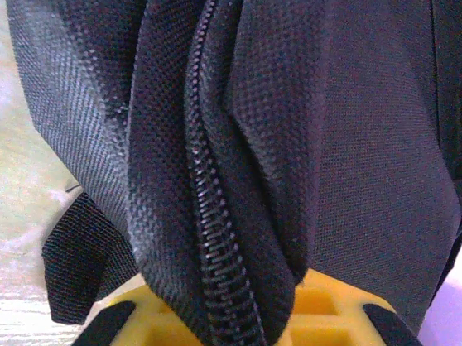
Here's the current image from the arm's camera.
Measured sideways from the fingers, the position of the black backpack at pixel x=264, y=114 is 0.3 centimeters to the right.
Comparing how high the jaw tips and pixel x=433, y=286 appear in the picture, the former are higher.
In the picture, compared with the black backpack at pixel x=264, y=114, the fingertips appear lower.
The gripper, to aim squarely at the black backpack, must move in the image up.
